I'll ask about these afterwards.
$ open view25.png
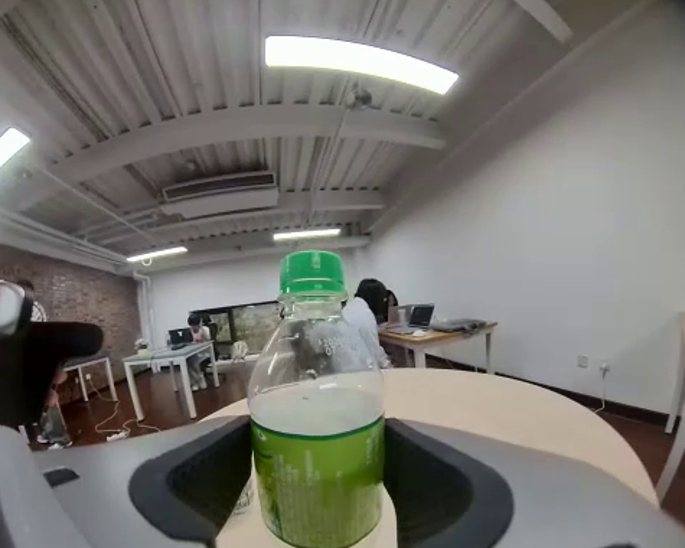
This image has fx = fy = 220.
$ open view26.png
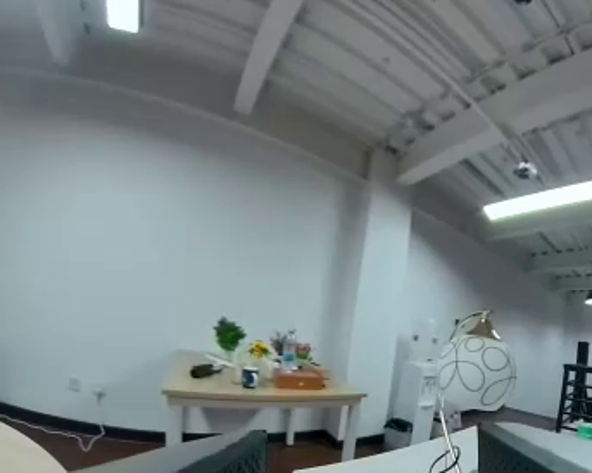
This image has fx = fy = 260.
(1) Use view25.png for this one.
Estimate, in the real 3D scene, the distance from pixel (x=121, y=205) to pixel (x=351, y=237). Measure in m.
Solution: 4.43
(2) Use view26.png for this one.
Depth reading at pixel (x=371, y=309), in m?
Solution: 2.30
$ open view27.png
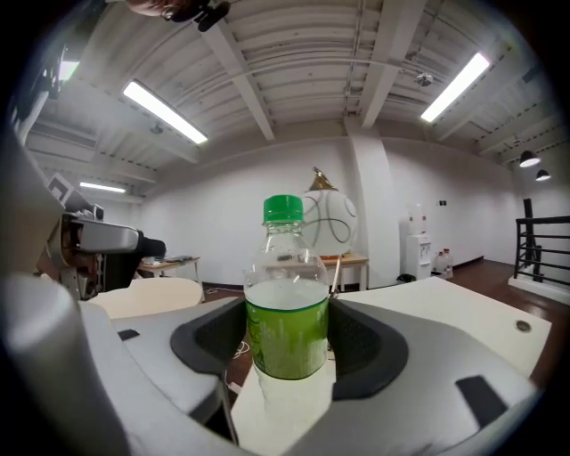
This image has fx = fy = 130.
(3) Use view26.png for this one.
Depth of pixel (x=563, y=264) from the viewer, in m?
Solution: 3.40
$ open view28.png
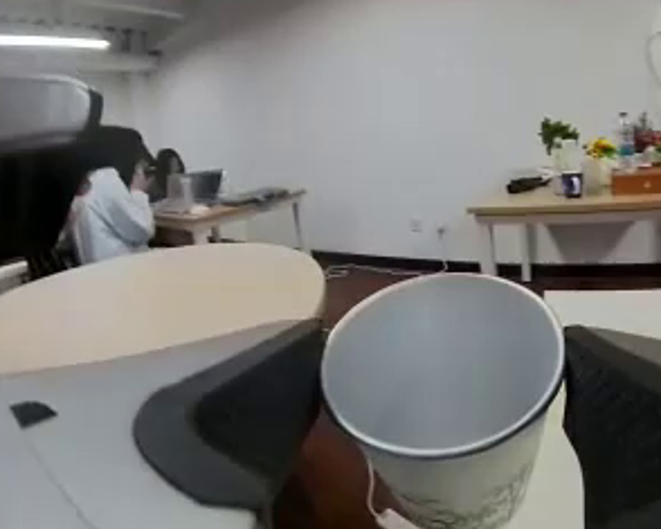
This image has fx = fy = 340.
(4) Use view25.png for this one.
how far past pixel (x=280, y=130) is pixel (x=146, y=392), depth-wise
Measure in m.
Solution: 0.57
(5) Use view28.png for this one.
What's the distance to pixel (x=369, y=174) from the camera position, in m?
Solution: 2.63
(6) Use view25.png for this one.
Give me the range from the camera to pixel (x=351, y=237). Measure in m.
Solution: 5.07
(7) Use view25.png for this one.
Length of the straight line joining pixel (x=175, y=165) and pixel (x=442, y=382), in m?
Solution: 3.34
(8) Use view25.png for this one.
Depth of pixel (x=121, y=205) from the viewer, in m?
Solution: 2.33
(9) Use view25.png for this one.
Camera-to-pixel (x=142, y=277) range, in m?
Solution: 3.92
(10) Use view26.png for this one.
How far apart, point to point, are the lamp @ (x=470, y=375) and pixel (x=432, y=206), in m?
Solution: 3.36
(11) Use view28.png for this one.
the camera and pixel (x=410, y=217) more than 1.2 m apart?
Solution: yes
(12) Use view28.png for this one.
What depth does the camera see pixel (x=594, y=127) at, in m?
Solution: 1.49
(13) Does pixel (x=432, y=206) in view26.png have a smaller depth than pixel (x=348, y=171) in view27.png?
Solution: no
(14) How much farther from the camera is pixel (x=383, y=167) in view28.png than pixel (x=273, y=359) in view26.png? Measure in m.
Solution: 0.79
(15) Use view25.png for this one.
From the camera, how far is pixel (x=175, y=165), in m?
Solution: 2.18
